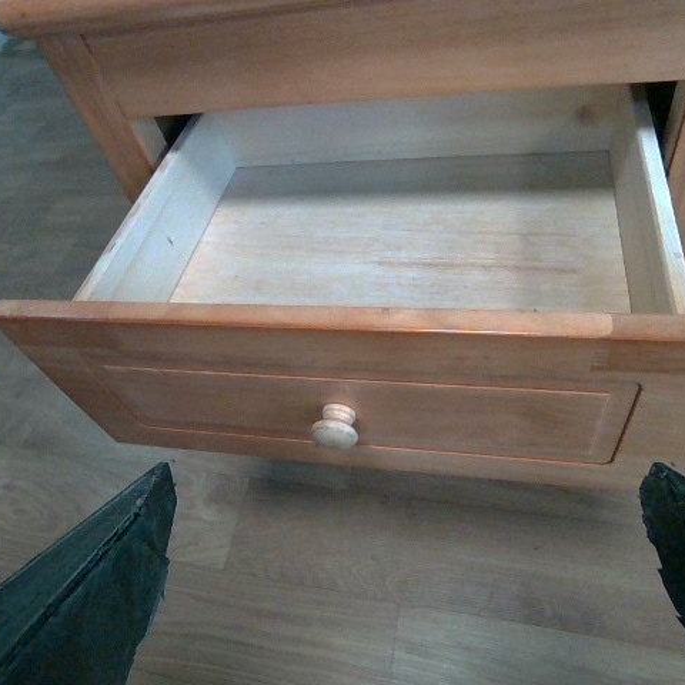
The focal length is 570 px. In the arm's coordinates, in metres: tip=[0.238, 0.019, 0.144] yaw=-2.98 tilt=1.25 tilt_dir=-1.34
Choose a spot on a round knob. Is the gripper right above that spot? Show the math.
Round knob: pixel (336, 431)
Spot straight below the gripper: below the image
Error right in the image ≈ -0.047 m
Error up in the image ≈ 0.114 m
Image right, in the arm's axes = (cos(yaw), sin(yaw)) = (cos(-2.98), sin(-2.98)) = (-0.987, -0.161)
Image up, in the arm's axes = (-sin(yaw), cos(yaw)) = (0.161, -0.987)
Move = error right × image right + error up × image up = -0.047 × (-0.987, -0.161) + 0.114 × (0.161, -0.987) = (0.065, -0.105) m
New position = tip + move = (0.238, 0.019) + (0.065, -0.105) = (0.303, -0.086) m
Distance to move = √(0.065² + (-0.105)²) = 0.123 m
Lined up (within 0.02 m)? 0.123 ≥ 0.02, so no
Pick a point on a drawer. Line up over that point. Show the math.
Drawer: pixel (455, 267)
Spot straight below the gripper: below the image
Error right in the image ≈ 0.030 m
Error up in the image ≈ 0.269 m
Image right, in the arm's axes = (cos(yaw), sin(yaw)) = (cos(-2.98), sin(-2.98)) = (-0.987, -0.161)
Image up, in the arm's axes = (-sin(yaw), cos(yaw)) = (0.161, -0.987)
Move = error right × image right + error up × image up = 0.030 × (-0.987, -0.161) + 0.269 × (0.161, -0.987) = (0.014, -0.270) m
New position = tip + move = (0.238, 0.019) + (0.014, -0.270) = (0.252, -0.251) m
Distance to move = √(0.014² + (-0.270)²) = 0.270 m
Already lined up (within 0.02 m)? 0.270 ≥ 0.02, so no
